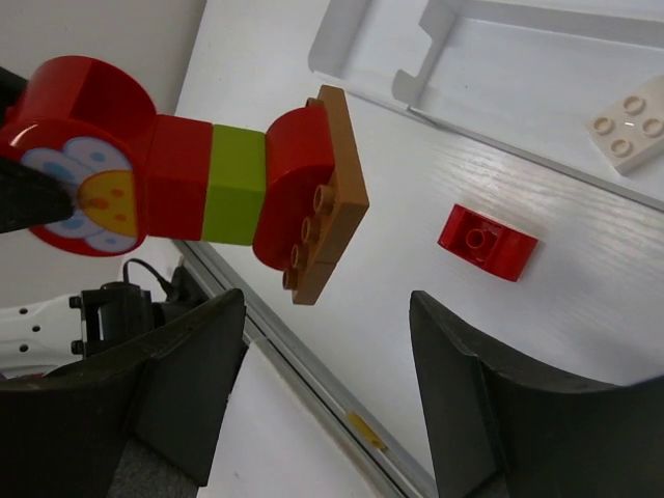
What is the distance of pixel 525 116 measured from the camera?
0.886ft

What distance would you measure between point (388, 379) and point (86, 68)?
29.2cm

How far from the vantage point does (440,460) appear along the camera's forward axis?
103 mm

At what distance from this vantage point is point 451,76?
1.016ft

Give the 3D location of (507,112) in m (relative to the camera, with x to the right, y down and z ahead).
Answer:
(0.114, -0.092, 0.278)

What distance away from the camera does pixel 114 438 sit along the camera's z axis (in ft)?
0.217

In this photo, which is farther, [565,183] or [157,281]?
[157,281]

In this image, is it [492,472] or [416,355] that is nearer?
[492,472]

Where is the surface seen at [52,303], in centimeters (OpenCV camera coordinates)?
(-28.6, 5.7, 39.8)

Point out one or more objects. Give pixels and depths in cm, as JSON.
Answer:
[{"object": "orange-brown plate", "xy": [334, 192], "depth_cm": 13.1}]

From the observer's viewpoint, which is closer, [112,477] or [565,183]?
[112,477]

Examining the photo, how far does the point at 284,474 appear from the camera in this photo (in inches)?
15.91

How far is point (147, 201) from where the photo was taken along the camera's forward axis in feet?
0.431

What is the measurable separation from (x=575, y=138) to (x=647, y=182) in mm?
48

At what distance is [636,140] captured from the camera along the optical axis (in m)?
0.211

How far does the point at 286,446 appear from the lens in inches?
15.92

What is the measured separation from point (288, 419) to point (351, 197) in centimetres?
34.0

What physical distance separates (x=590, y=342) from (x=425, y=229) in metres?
0.135
